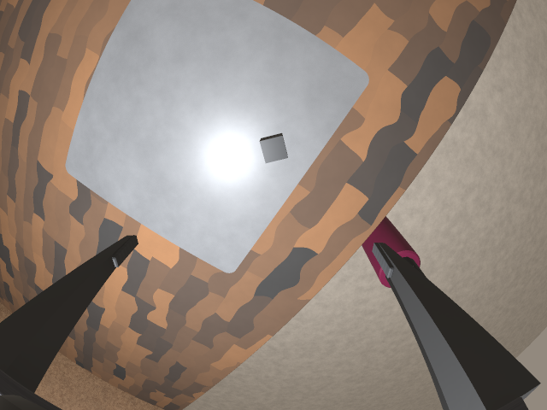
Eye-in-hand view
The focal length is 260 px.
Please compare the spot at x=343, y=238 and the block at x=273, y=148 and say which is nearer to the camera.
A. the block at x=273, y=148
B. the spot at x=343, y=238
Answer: A.
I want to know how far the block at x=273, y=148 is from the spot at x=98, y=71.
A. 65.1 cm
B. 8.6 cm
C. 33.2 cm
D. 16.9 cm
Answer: C.
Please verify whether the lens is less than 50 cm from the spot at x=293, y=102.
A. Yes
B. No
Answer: A.
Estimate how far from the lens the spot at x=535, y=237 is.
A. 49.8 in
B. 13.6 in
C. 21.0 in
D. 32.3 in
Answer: A.
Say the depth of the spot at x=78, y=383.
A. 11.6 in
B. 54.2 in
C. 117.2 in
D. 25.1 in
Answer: D.
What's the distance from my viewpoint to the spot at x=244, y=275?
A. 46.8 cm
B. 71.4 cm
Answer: A.
